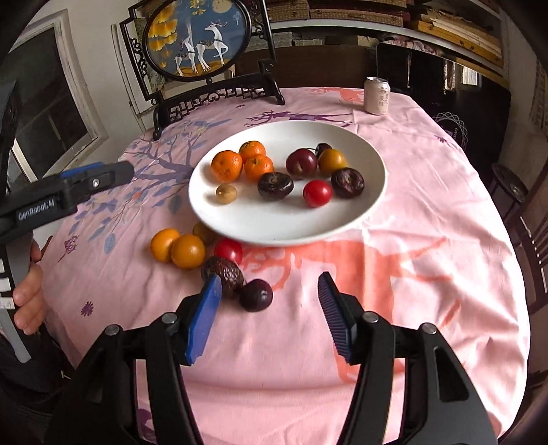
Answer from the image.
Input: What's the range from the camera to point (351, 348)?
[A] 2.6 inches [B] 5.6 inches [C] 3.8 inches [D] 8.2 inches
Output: A
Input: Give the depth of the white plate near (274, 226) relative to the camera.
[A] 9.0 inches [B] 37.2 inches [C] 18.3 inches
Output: A
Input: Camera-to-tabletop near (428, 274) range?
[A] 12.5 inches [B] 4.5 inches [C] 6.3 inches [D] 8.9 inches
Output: C
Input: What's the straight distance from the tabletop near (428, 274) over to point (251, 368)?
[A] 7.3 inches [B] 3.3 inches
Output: A
